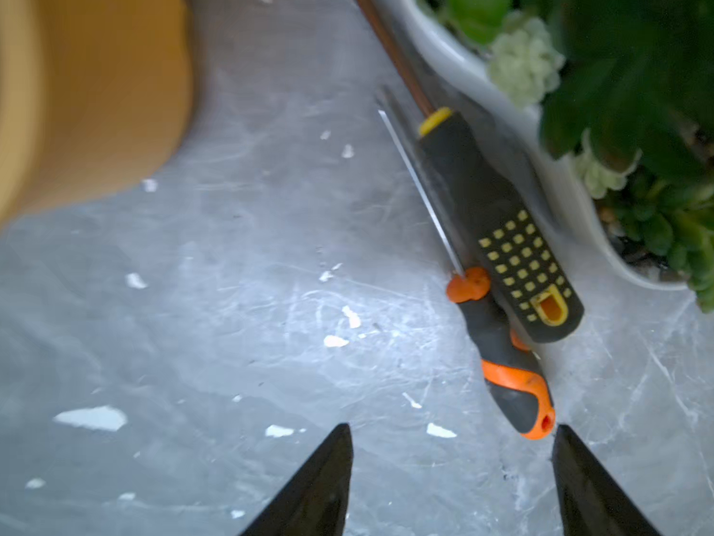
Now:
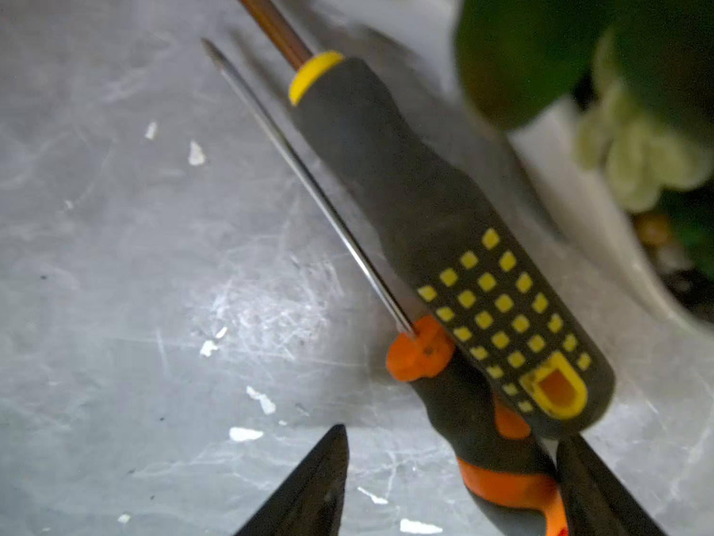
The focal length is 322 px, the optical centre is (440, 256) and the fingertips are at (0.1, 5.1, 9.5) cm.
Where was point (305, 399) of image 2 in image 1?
[380, 319]
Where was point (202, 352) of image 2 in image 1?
[321, 279]
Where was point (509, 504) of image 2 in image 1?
[516, 387]
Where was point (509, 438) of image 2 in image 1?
[518, 348]
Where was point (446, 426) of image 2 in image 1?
[481, 330]
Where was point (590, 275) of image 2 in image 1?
[574, 254]
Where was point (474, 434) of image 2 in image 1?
[498, 339]
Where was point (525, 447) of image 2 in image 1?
[528, 355]
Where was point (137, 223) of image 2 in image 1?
[302, 189]
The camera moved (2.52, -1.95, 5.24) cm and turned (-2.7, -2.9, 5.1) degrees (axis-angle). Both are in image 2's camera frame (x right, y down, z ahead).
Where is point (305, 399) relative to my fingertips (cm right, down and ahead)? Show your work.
In image 1: (380, 319)
Lens distortion: small
Corrected for the turn = (380, 319) rotated by (2.7, 2.9, -5.1) degrees = (402, 307)
Disparity in x = 402 - 305 = 97 px
Pixels from centre = 402 - 440 = -38 px
Depth = (focal length * move right - pixels from centre * move ahead) / disparity = (322 * 2.52 - (-38) * 5.24) / 97 = (811.44 - (-199.12)) / 97 = 1010.56 / 97 = 10.4 cm
Right of the camera ≈ -4.4 cm
Down from the camera ≈ 4.3 cm
Offset = (right, down, depth) - fingertips = (-4.4, 4.3, 10.4) - (0.1, 5.1, 9.5) = (-4.5, -0.8, 0.9) cm
Would the fingertips close on that exact spot? maybe
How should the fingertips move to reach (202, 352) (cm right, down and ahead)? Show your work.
In image 1: (321, 279)
Lens distortion: small
Corrected for the turn = (321, 279) rotated by (2.7, 2.9, -5.1) degrees = (341, 273)
Disparity in x = 341 - 202 = 139 px
Pixels from centre = 341 - 440 = -99 px
Depth = (focal length * move right - pixels from centre * move ahead) / disparity = (322 * 2.52 - (-99) * 5.24) / 139 = (811.44 - (-518.76)) / 139 = 1330.2 / 139 = 9.6 cm
Right of the camera ≈ -7.1 cm
Down from the camera ≈ 2.7 cm
Offset = (right, down, depth) - fingertips = (-7.1, 2.7, 9.6) - (0.1, 5.1, 9.5) = (-7.2, -2.4, 0.1) cm
Would the fingertips close on that exact spot? no
